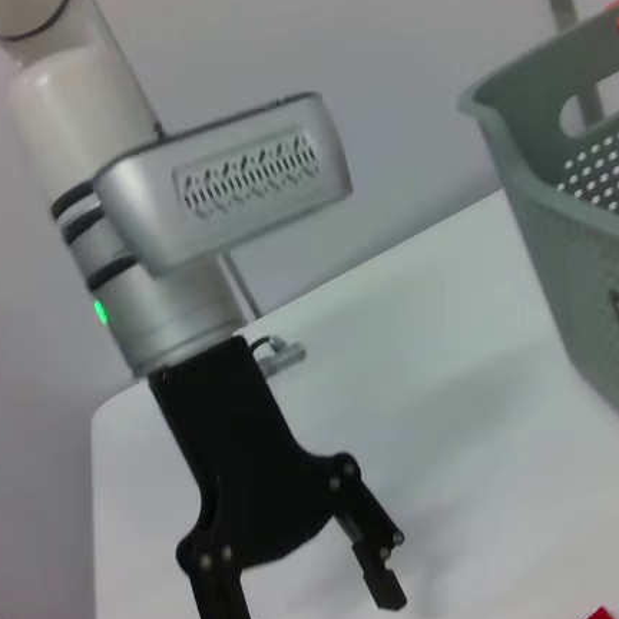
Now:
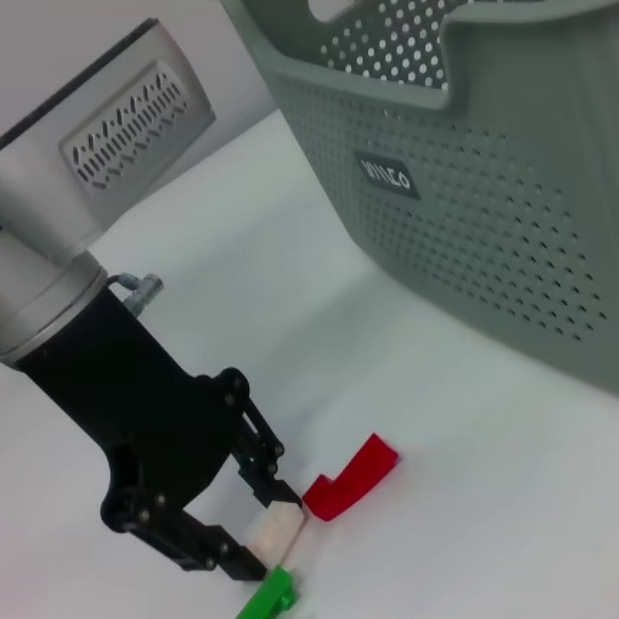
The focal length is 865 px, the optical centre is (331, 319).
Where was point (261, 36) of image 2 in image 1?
[519, 158]
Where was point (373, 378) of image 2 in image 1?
[595, 533]
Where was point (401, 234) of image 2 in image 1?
out of view
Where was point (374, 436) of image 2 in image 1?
[602, 610]
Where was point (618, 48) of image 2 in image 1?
out of view
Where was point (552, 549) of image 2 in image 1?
out of view
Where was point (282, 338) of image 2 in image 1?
[488, 462]
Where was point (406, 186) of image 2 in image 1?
out of view
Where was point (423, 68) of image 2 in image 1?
out of view
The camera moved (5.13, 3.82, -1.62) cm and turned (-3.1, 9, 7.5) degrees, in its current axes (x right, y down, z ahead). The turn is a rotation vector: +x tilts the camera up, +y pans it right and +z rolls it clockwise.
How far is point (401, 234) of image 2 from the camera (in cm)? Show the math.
Same point in image 1: out of view, so can't triangulate
Depth by eye: about 48.0 cm
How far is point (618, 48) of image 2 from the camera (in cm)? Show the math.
Same point in image 1: out of view, so can't triangulate
Depth by eye: about 25.8 cm
